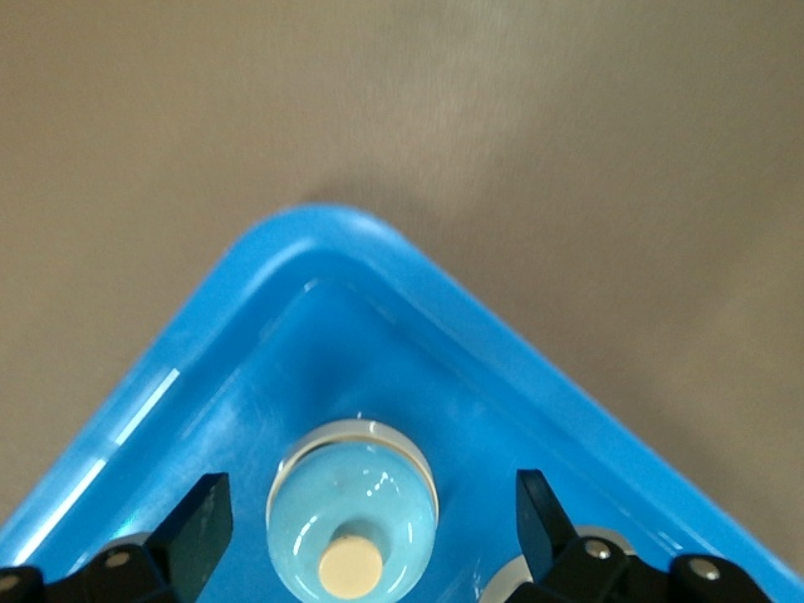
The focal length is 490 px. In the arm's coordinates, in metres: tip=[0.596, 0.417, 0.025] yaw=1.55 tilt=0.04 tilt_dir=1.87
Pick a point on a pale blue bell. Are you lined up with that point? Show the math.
Pale blue bell: at (354, 510)
Spot straight below the gripper: (372, 480)
Error right in the image: about -0.005 m
Error up in the image: about -0.006 m
Image right, in the arm's axes = (cos(yaw), sin(yaw)) = (cos(1.55), sin(1.55)) = (0.021, 1.000)
Image up, in the arm's axes = (-sin(yaw), cos(yaw)) = (-1.000, 0.021)
Move = error right * image right + error up * image up = -0.005 * (0.021, 1.000) + (-0.006) * (-1.000, 0.021) = (0.006, -0.005) m
Target = tip + move = (0.596, 0.417) + (0.006, -0.005) = (0.602, 0.412) m
Length of the move = sqrt(0.006^2 + (-0.005)^2) = 0.008 m
Lined up (within 0.02 m)? 0.008 < 0.02, so yes
